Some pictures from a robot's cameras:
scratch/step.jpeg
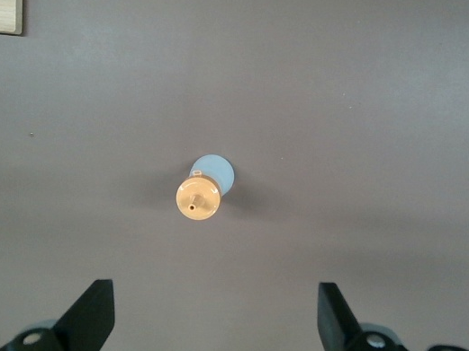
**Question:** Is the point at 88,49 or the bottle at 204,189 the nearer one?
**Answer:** bottle at 204,189

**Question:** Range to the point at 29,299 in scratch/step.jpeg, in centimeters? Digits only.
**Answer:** 63.3

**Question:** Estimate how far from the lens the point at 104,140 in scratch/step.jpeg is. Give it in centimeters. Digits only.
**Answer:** 57.3

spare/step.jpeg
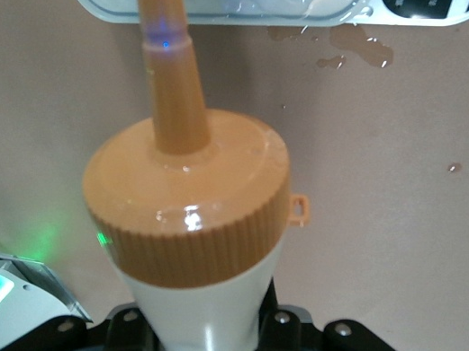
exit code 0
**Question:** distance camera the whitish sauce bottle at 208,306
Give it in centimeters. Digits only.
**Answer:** 8.6

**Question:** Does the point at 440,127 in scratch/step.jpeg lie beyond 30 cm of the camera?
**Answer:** yes

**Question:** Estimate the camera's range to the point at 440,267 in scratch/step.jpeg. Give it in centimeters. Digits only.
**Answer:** 58.3

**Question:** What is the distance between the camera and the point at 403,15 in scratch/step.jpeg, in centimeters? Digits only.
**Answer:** 51.4

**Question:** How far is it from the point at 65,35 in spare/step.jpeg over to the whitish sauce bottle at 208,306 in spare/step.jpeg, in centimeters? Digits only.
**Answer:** 22.8

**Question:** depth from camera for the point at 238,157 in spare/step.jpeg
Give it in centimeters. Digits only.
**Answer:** 8.2

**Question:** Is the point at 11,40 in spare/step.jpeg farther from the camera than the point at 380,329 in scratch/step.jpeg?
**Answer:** no

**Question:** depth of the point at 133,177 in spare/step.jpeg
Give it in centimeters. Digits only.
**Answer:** 7.8

